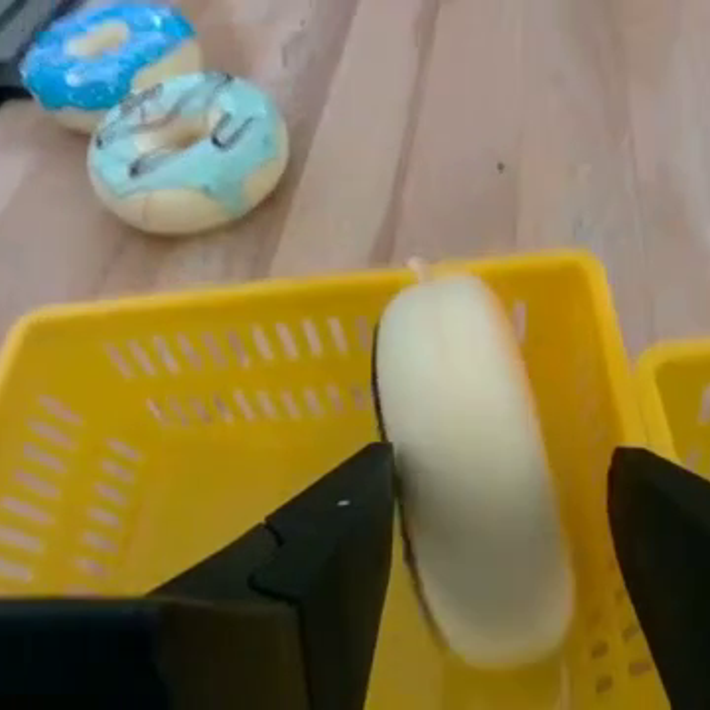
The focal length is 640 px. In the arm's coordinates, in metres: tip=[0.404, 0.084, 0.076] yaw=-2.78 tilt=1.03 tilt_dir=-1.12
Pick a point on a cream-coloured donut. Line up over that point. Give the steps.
Cream-coloured donut: at (470, 458)
Spot straight below the gripper: (499, 468)
Error right in the image ≈ -0.004 m
Error up in the image ≈ -0.002 m
Image right, in the arm's axes = (cos(yaw), sin(yaw)) = (cos(-2.78), sin(-2.78)) = (-0.935, -0.354)
Image up, in the arm's axes = (-sin(yaw), cos(yaw)) = (0.354, -0.935)
Move = error right × image right + error up × image up = -0.004 × (-0.935, -0.354) + (-0.002) × (0.354, -0.935) = (0.003, 0.003) m
Target = tip + move = (0.404, 0.084) + (0.003, 0.003) = (0.407, 0.087) m
Distance to move = √(0.003² + 0.003²) = 0.004 m
Lined up before the move (within 0.02 m)? 0.004 < 0.02, so yes
